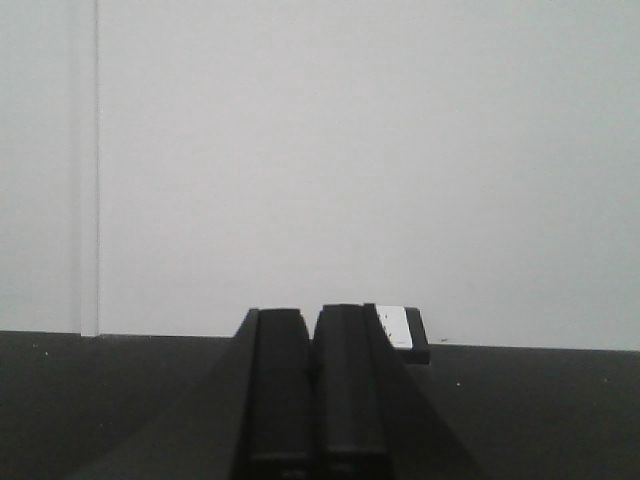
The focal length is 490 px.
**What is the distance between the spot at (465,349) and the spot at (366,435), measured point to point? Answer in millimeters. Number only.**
890

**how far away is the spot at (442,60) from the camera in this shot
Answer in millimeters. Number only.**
837

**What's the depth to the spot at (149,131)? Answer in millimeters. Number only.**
821

